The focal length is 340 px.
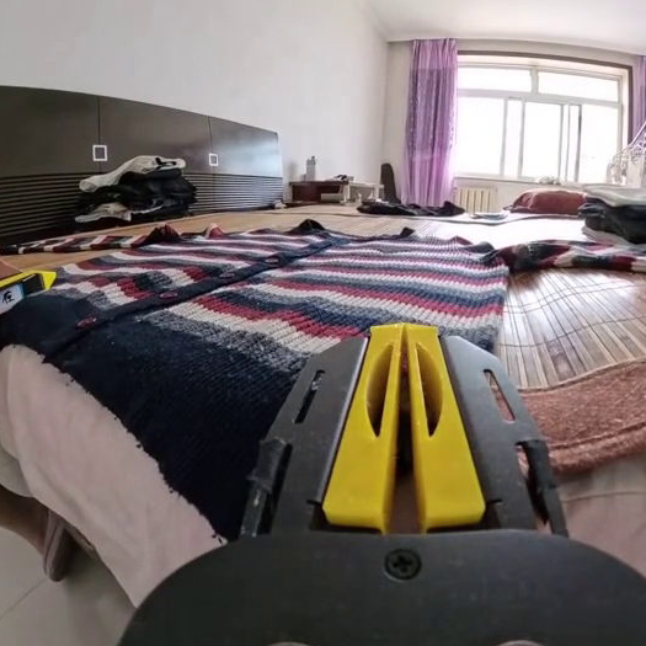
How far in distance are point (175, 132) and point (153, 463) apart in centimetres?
195.6

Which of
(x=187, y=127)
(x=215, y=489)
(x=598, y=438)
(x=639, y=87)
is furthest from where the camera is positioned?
(x=639, y=87)

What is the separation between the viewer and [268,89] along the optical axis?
7.197ft

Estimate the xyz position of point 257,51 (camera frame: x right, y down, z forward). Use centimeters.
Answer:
(-56.9, -184.4, 198.2)

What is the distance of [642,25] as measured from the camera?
161.7cm

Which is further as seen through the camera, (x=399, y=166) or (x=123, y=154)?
(x=399, y=166)

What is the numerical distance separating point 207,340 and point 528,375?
201mm

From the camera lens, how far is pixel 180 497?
0.468ft

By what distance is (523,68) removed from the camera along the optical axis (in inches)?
121.49

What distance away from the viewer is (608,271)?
277mm

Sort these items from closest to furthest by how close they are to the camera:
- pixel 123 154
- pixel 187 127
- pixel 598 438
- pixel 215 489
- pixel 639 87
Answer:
pixel 598 438, pixel 215 489, pixel 123 154, pixel 187 127, pixel 639 87

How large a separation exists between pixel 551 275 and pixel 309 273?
283 millimetres

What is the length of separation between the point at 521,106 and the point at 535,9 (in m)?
1.285

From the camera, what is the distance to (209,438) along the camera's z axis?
0.157 m

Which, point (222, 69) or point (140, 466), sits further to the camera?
point (222, 69)

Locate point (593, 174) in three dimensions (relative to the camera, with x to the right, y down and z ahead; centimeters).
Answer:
(321.4, -180.4, 305.8)

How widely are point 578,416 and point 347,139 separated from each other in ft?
12.293

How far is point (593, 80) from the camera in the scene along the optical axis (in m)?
2.685

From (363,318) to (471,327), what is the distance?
82 millimetres

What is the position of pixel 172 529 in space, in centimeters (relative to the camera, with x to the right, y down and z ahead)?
(-6.9, 8.8, 13.3)

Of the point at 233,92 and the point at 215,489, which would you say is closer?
the point at 215,489

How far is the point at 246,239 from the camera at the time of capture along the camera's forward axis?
68.2 centimetres

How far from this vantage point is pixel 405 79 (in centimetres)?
370.7
